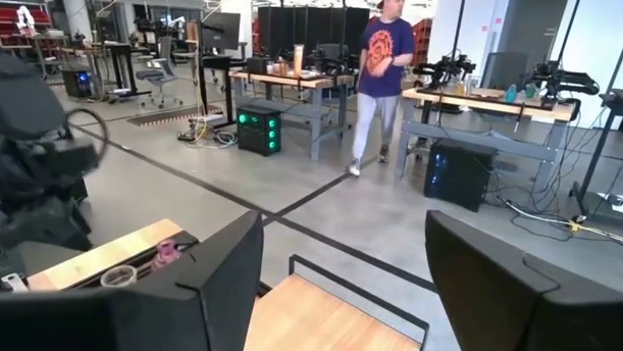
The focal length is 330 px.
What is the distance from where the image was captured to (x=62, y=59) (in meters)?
5.139

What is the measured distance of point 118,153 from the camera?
3.746 metres

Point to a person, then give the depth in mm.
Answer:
[381,72], 2816 mm

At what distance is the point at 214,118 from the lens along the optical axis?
14.738 ft

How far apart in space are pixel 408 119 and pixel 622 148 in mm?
2683

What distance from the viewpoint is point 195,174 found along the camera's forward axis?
10.665 ft

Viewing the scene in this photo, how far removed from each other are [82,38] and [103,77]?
2.559 ft

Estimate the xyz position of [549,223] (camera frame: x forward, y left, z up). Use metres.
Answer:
(2.516, -1.814, -0.369)

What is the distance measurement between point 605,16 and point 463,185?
3.523m

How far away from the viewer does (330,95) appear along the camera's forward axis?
3.849 metres

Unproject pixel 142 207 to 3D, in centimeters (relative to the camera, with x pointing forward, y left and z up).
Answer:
(264.2, 136.5, -25.9)

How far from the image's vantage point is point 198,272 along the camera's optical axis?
0.066 metres

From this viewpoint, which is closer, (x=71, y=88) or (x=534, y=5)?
(x=534, y=5)

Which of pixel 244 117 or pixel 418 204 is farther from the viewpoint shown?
pixel 244 117

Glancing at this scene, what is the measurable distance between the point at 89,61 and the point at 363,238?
5.349 metres

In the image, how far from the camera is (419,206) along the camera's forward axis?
276.6 centimetres

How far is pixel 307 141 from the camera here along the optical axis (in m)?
4.249

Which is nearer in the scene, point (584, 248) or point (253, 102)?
point (584, 248)
